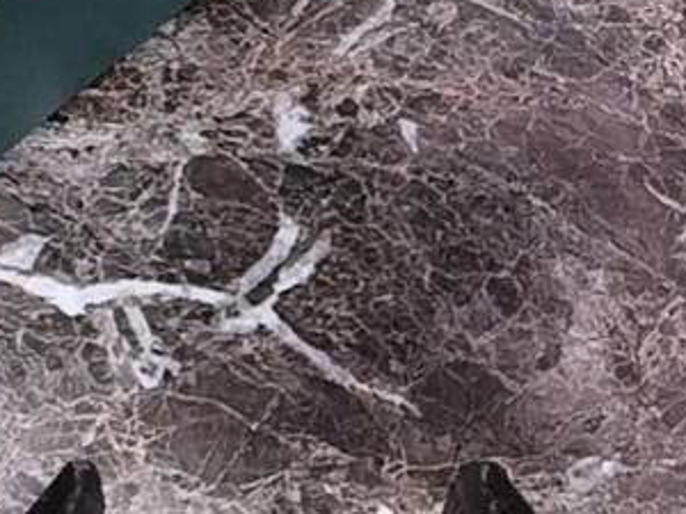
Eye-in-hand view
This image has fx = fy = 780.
camera depth of point <508, 462> - 0.194 metres
point <431, 364> z distance from camera - 0.194 metres
point <24, 181> camera distance - 0.185 metres
depth at point <94, 334> - 0.183 metres
